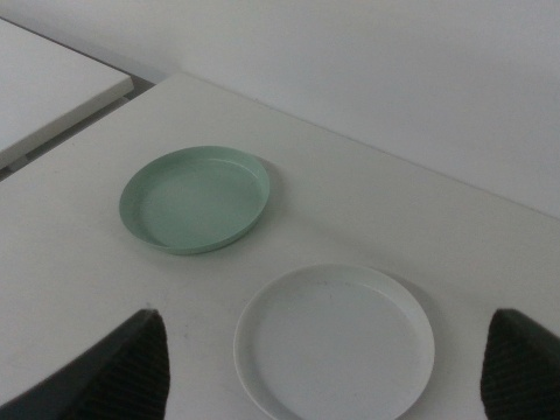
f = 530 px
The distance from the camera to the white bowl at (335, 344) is 51.6 cm.
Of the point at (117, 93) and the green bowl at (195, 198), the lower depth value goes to the green bowl at (195, 198).
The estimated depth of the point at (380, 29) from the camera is 60.5 cm.
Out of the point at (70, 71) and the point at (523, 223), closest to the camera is the point at (523, 223).
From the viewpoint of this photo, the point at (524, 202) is 62.6 cm away.
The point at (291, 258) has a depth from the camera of 59.8 cm.
